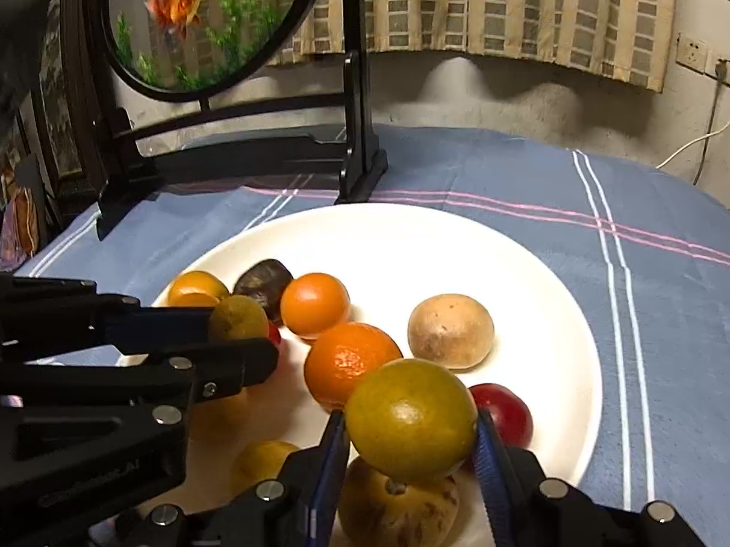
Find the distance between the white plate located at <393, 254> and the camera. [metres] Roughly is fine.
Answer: Around 0.25 metres.
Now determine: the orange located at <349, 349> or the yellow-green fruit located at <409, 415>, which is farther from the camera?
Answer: The orange.
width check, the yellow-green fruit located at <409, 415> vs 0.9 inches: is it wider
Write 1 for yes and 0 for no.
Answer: 1
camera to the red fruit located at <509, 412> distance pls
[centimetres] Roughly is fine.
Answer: Around 14 centimetres.
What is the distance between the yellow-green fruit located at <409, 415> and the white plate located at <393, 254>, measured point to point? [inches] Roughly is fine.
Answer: Around 7 inches.
